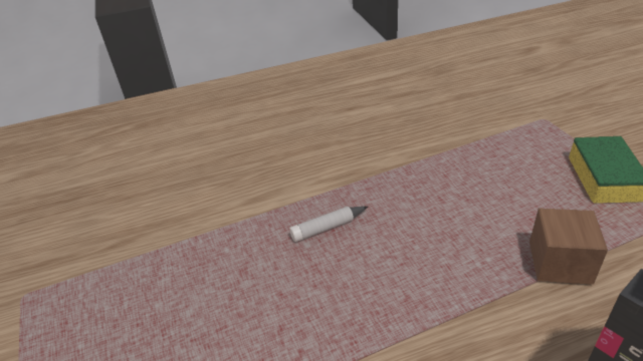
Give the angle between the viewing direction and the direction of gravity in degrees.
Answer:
50
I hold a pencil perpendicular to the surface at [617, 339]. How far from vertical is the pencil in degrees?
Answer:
90
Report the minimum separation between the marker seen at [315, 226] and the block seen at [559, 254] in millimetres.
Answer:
179
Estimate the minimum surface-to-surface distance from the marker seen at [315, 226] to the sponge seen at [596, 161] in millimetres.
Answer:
256
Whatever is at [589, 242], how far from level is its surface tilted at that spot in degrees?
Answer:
1
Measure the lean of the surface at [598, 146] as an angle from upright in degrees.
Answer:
90
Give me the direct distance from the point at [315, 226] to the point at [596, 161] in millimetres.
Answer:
334
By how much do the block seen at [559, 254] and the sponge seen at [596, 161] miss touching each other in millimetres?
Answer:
72
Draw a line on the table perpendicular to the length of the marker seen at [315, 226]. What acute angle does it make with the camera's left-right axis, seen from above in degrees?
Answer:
69
